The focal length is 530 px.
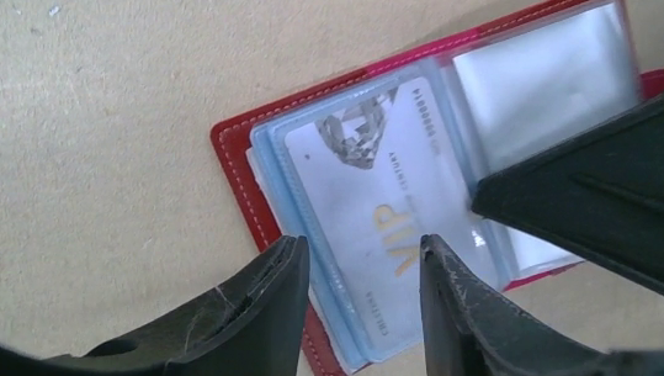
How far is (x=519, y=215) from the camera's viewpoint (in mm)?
177

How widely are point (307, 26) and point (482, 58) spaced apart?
6.3cm

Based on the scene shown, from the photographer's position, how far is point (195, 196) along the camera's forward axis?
18.4 cm

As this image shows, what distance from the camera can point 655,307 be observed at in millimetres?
233

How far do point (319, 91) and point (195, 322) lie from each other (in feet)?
0.371

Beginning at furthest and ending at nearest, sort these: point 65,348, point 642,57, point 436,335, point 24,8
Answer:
point 642,57 → point 65,348 → point 24,8 → point 436,335

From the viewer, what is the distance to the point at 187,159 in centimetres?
18.2

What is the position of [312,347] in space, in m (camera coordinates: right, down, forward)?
(-0.007, 0.058, 0.200)

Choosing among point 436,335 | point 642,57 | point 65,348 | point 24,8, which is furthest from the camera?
point 642,57

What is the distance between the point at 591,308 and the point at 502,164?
89mm

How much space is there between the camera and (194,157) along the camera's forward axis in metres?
0.182

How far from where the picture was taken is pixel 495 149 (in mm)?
189

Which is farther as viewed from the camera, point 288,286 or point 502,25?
point 502,25

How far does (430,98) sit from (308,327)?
9.3 centimetres

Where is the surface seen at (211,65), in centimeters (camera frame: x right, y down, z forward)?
(-3.9, -4.0, 17.7)

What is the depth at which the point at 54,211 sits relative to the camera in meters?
0.177

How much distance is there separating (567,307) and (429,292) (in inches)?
5.20

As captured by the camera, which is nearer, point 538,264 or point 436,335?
point 436,335

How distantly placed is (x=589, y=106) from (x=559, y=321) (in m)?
0.099

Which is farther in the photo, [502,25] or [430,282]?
[502,25]

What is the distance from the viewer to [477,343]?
2.87 inches

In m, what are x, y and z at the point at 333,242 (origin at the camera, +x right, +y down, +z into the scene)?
(0.001, 0.019, 0.187)

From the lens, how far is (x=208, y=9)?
0.570 ft
